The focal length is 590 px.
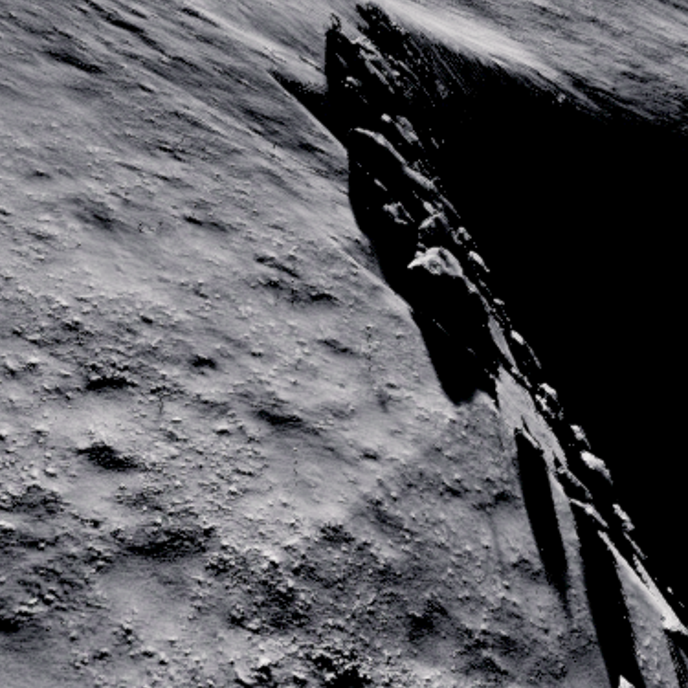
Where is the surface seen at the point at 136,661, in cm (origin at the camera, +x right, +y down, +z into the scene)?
(-180, 276, 477)

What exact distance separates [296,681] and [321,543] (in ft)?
4.95

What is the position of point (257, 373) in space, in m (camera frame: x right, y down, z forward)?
(-1.21, 0.42, 7.96)

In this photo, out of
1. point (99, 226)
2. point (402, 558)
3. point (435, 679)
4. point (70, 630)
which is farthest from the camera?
point (99, 226)

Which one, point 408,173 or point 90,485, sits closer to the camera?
point 90,485

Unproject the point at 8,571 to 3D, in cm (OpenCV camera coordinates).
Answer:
(-297, 202, 478)

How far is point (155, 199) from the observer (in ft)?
31.3

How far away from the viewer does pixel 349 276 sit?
416 inches

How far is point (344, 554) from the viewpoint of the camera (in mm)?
6618

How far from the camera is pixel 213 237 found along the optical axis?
31.2ft

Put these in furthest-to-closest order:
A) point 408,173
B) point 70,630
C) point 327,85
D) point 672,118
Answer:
1. point 672,118
2. point 327,85
3. point 408,173
4. point 70,630

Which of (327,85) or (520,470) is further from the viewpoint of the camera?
(327,85)

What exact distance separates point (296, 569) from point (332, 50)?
18831 millimetres

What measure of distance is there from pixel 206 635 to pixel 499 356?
10162 millimetres

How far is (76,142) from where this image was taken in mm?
9655

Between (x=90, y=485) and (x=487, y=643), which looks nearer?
(x=90, y=485)

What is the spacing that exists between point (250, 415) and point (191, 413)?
782 mm

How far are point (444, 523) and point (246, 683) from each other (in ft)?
11.8

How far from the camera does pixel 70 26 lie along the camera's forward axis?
12356 mm

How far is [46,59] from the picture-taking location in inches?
435

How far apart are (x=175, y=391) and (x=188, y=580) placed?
241 centimetres

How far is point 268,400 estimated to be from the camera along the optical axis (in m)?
7.69

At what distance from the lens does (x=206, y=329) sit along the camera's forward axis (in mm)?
8044
